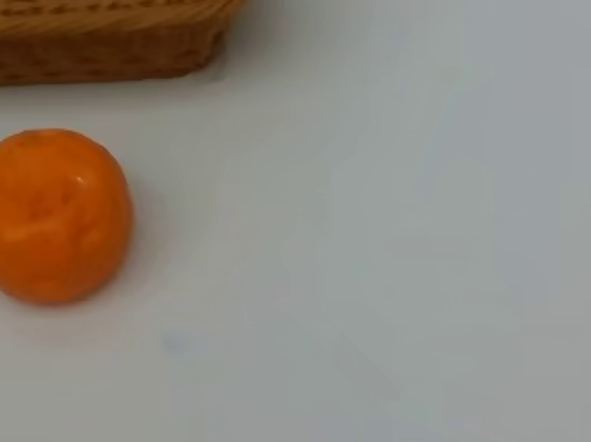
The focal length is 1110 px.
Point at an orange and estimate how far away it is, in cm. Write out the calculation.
Location: (46, 209)
Endpoints: (47, 131), (47, 305)
Apparent size = 305 - 131 = 174 px
Real size: about 7.3 cm
Depth = focal length * real size / apparent size = 1110 * 7.3 / 174 = 46.6 cm
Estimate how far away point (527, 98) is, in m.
0.522
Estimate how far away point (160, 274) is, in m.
0.478
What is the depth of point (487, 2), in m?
0.571
